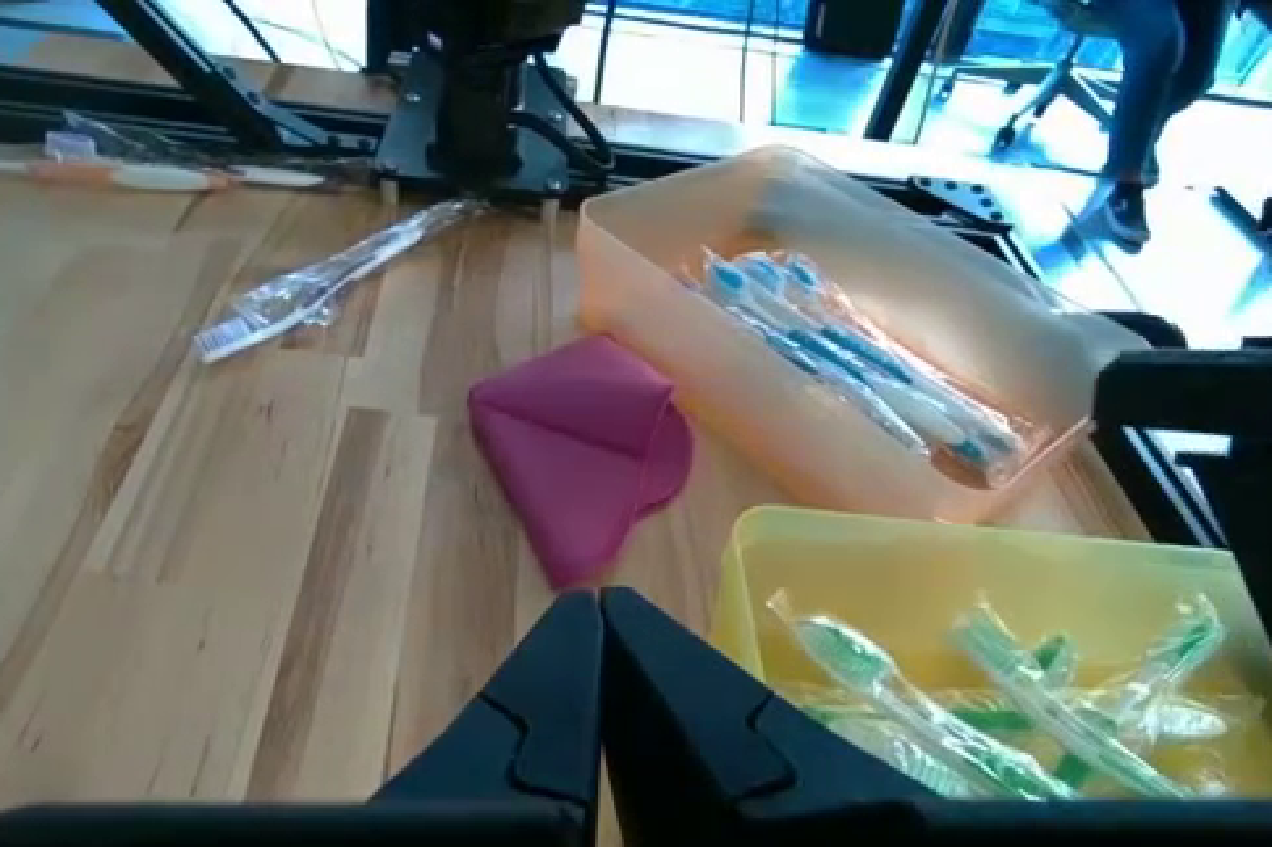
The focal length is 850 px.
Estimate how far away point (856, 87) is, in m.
3.261
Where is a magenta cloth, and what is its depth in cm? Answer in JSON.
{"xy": [578, 423], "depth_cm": 40.7}
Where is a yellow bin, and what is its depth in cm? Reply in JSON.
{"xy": [882, 572], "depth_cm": 32.0}
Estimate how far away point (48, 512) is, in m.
0.351
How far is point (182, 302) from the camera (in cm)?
46.0
